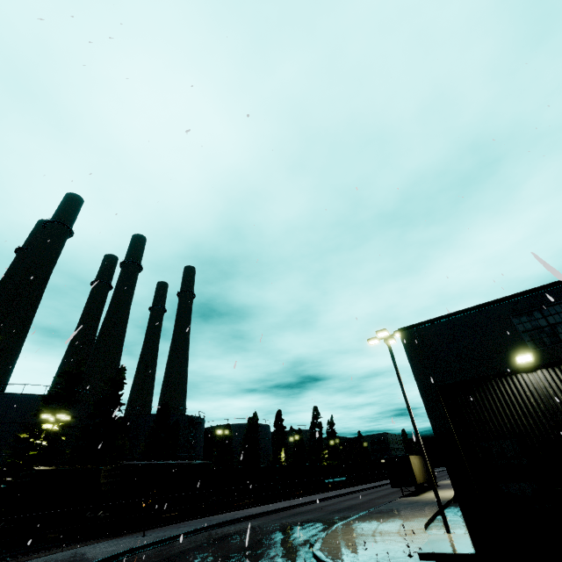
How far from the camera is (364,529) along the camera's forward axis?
15242 mm

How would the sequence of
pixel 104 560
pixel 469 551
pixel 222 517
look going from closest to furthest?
pixel 469 551 < pixel 104 560 < pixel 222 517

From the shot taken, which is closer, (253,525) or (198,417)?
(253,525)

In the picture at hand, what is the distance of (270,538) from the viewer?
1698 cm

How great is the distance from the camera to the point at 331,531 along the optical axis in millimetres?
15695

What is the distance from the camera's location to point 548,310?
10.7 metres

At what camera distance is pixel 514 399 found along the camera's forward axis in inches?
394

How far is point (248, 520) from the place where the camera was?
25422 millimetres

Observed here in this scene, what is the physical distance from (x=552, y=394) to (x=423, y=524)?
1072 centimetres

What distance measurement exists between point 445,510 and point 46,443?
116 ft

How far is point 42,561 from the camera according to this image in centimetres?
1568

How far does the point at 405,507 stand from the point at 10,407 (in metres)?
41.4

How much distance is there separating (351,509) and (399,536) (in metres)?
15.3

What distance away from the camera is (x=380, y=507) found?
22969 millimetres

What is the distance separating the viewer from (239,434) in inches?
2474

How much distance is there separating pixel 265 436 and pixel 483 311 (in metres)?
66.4

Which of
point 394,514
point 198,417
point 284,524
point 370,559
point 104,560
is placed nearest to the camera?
point 370,559

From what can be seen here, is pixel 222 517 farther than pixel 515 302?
Yes

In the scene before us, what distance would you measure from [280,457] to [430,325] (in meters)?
58.2

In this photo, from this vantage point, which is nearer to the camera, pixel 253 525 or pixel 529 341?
pixel 529 341

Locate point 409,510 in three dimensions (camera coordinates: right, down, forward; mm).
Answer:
(8999, 16063, 19656)

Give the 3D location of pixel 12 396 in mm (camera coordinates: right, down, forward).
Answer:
(-30938, 13317, 32406)

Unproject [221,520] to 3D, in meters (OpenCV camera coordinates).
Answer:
(-5.23, 21.12, 24.80)
